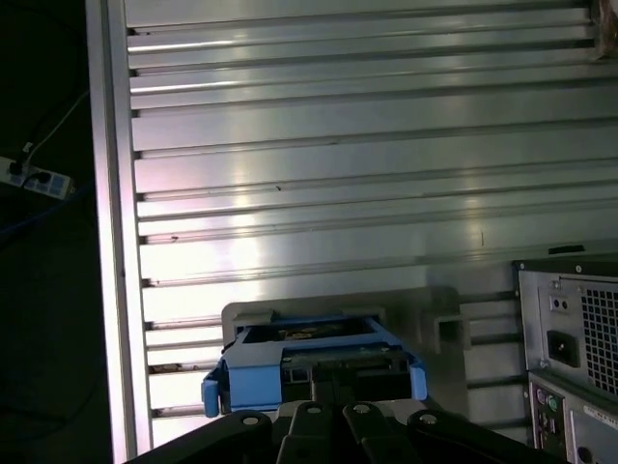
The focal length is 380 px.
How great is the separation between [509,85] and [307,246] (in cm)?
24.9

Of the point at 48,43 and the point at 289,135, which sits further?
the point at 48,43

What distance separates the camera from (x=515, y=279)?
1.171 ft

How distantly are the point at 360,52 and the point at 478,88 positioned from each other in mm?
118

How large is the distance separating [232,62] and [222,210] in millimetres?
142

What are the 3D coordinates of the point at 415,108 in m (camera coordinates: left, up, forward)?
(-0.103, 0.122, 0.363)

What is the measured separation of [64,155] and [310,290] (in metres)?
1.149

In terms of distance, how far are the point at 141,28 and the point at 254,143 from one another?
0.514ft

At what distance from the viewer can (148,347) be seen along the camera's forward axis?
1.151 ft

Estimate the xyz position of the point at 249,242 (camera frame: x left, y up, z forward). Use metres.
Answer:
(0.053, -0.004, 0.355)

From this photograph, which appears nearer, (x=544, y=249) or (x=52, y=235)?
(x=544, y=249)

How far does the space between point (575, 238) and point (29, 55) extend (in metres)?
1.503

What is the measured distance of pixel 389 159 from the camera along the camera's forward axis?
0.361 metres

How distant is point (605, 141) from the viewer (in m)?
0.365

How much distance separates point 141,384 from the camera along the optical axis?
0.347 meters

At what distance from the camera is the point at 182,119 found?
35.9 centimetres

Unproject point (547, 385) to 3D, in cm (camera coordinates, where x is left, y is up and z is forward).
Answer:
(-20.2, -12.4, 31.9)

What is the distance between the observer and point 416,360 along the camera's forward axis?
0.661 ft

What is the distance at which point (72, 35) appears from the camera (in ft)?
3.901

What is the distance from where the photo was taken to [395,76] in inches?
14.32
